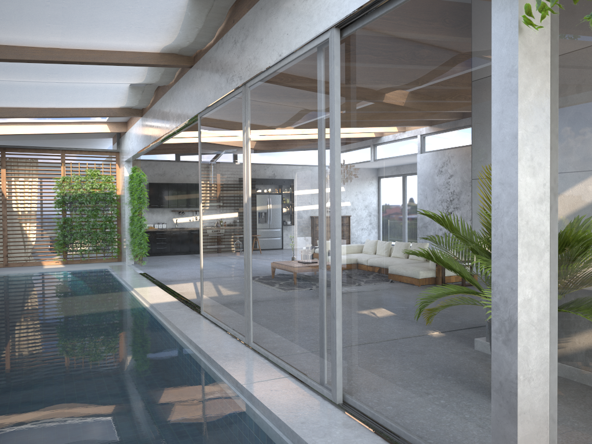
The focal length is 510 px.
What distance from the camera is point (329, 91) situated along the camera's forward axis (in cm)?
376

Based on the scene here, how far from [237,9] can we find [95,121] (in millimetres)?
8366

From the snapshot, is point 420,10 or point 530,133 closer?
point 530,133

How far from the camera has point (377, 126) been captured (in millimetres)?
3370

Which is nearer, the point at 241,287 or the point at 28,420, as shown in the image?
the point at 28,420

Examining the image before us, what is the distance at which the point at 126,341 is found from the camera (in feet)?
19.2

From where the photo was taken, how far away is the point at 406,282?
3.12m

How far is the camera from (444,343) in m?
2.83

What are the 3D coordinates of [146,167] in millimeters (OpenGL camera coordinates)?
(-4768, 1743, -16355)

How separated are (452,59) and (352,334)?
1.98 meters

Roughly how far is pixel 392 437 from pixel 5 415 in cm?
279

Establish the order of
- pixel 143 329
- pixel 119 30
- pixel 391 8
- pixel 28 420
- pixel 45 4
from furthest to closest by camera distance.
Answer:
pixel 143 329 → pixel 119 30 → pixel 45 4 → pixel 28 420 → pixel 391 8

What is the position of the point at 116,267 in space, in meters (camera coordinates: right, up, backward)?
(-4.54, -1.15, -12.97)

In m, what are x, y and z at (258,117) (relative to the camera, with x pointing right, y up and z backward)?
(-0.37, 1.03, -5.02)

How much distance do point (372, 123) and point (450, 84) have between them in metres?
0.74

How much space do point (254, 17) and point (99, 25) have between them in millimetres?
1839

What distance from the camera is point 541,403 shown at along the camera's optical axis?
7.71ft

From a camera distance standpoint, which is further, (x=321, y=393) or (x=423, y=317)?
(x=321, y=393)

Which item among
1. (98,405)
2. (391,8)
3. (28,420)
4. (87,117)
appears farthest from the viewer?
(87,117)

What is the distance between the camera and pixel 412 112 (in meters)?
3.04

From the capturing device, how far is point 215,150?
631cm

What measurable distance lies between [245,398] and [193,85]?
458 cm

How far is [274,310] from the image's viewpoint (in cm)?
474
